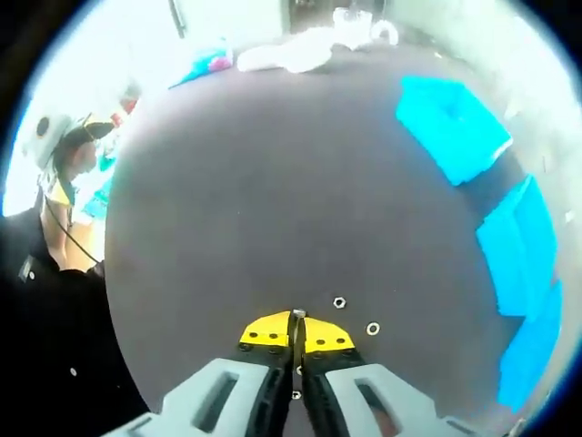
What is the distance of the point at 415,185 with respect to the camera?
151 mm

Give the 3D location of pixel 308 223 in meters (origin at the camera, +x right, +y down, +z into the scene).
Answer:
(0.005, -0.001, 0.141)

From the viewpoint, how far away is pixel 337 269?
131mm

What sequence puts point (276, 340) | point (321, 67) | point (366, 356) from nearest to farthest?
point (276, 340) < point (366, 356) < point (321, 67)

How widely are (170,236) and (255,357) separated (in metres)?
0.133

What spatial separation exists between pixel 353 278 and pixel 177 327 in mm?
144

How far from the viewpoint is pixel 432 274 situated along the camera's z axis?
0.126 metres

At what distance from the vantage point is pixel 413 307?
11.9 centimetres

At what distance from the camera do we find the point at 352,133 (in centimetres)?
17.0

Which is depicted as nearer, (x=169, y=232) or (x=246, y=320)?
(x=246, y=320)

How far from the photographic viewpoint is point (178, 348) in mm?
109

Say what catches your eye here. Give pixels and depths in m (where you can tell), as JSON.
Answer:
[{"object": "dark table", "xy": [274, 200], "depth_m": 0.148}, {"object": "screw", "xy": [296, 315]}, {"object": "washer", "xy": [373, 329], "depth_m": 0.116}, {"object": "nut", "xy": [339, 302], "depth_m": 0.123}]

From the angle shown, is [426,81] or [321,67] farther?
[321,67]

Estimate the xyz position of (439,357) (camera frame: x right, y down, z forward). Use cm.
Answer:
(11.7, 11.3, 10.2)

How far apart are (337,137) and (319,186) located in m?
0.059

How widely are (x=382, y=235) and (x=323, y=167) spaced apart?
0.073 meters

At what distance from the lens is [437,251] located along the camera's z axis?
0.433ft

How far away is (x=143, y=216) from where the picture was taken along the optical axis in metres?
0.147
